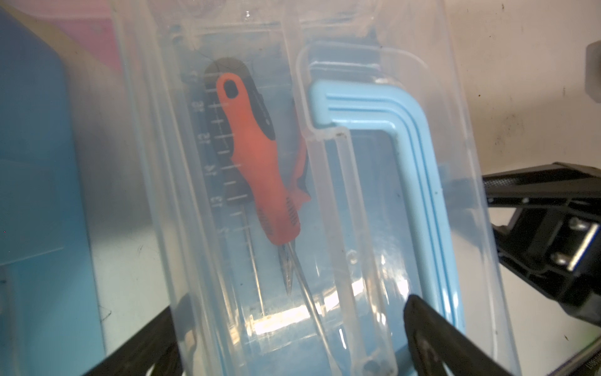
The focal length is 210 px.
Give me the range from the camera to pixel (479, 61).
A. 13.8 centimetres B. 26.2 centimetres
B

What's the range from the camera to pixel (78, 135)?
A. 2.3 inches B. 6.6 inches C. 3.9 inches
B

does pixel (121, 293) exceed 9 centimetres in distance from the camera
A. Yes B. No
A

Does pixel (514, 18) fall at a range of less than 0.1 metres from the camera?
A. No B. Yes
A

